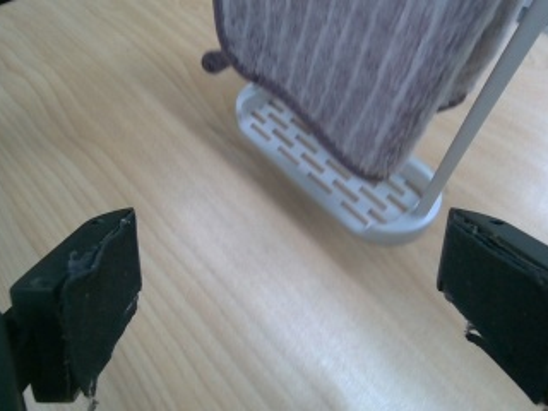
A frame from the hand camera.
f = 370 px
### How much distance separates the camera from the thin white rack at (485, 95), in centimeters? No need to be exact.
About 15 cm

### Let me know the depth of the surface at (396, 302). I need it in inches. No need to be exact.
About 8 in

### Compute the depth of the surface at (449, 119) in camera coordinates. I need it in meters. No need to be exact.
About 0.29 m

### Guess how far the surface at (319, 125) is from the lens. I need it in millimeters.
About 198 mm

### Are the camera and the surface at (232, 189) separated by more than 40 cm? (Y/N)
N

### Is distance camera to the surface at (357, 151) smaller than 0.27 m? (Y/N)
Y

